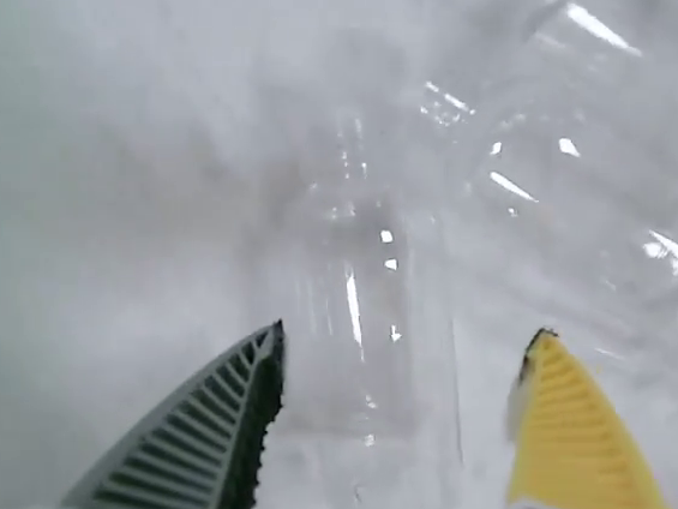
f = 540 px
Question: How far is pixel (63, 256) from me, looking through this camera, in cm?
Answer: Approximately 17.2 centimeters.

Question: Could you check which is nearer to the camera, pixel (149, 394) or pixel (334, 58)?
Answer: Pixel (334, 58).

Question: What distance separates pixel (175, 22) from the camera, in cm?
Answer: Approximately 15.6 centimeters.

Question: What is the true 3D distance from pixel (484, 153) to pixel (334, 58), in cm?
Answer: Approximately 5.2 centimeters.

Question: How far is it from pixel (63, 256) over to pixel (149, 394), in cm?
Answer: Approximately 5.4 centimeters.

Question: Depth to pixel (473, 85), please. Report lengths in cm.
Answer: Approximately 15.9 centimeters.

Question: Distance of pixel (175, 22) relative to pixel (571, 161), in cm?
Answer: Approximately 12.3 centimeters.

